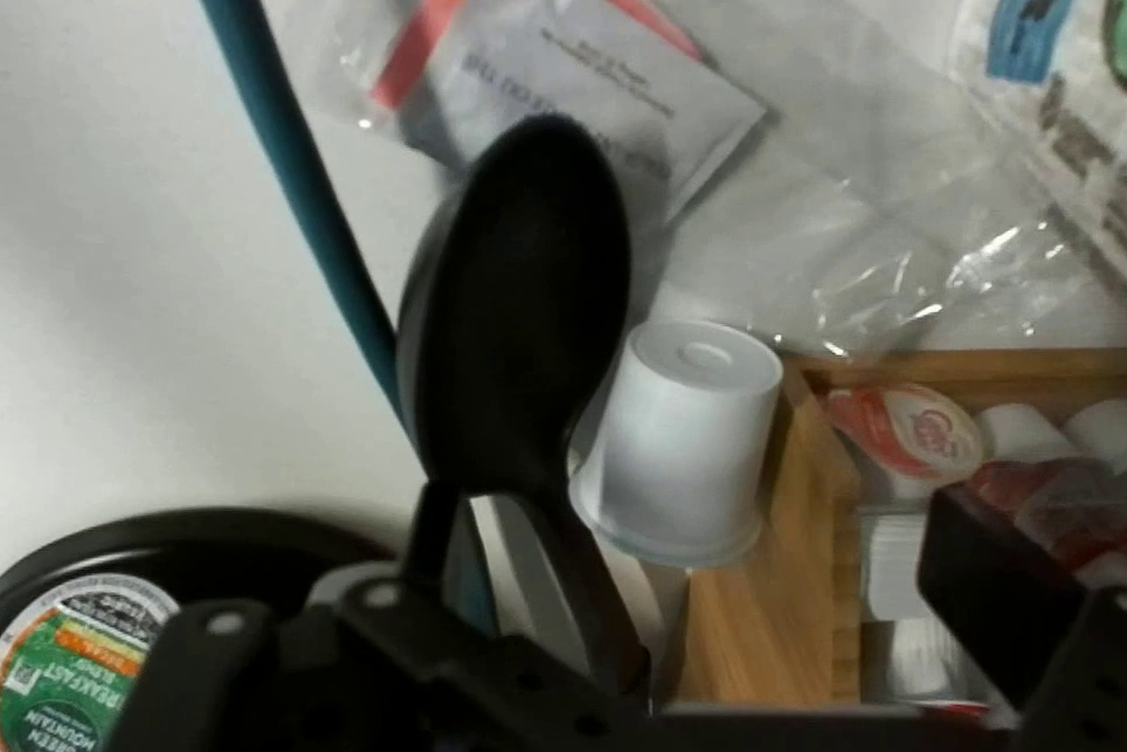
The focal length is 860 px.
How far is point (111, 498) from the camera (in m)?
0.233
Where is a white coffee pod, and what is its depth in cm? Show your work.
Pixel: (666, 477)
Edge pixels: (657, 563), (692, 322)
Size in pixels = sqrt((692 - 657)^2 + (563 - 322)^2) = 244 px
True size: about 5.9 cm
Depth = focal length * true size / size in pixels = 860 * 5.9 / 244 = 20.8 cm
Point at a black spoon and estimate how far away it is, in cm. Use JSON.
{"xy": [516, 294], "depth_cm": 16.7}
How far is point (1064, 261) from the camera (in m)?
0.214
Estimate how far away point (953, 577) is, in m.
0.148
